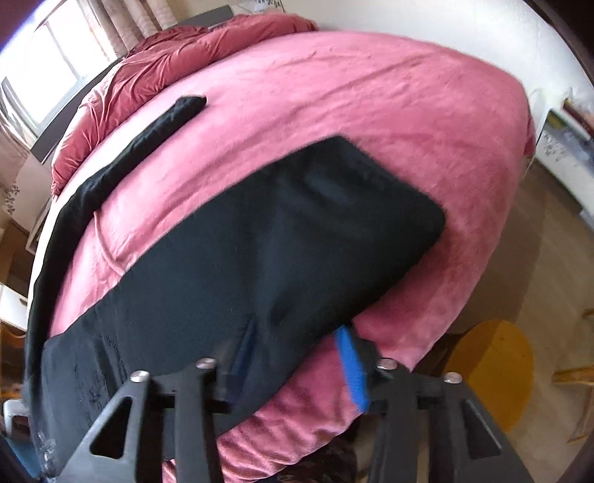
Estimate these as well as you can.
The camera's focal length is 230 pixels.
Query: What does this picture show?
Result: It shows a gripper's view of a dark piece of clothing laid out on a pink bed in a room.
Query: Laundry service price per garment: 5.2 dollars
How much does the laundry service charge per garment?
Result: It charges 5.2 dollars per garment.
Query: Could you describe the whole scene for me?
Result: A bed with a pink cover fills most of the view, and a dark garment is spread out on top of it. A bright window with curtains is at the upper left, and a wood-toned floor with a round yellowish-brown stool is on the right. Dark gripper fingers reach in from the bottom edge.
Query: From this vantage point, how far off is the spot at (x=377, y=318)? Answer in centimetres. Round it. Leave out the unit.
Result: 14
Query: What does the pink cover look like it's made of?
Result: It looks like a soft, plush fabric, similar to velvet or fleece.
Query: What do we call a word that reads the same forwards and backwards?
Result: It is called a palindrome.
